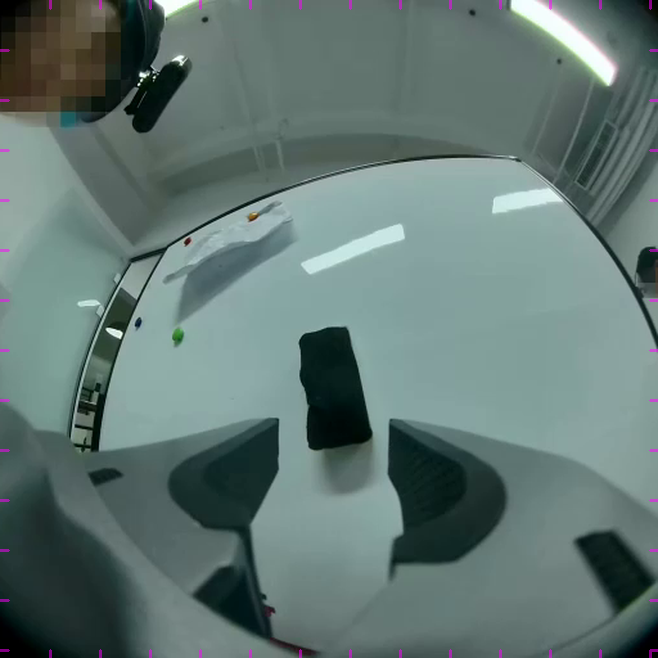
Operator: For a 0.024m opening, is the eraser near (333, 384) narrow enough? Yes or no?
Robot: No.
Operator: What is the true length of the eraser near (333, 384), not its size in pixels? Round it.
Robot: Approximately 0.11m.
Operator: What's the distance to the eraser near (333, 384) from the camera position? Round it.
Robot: Approximately 0.16m.
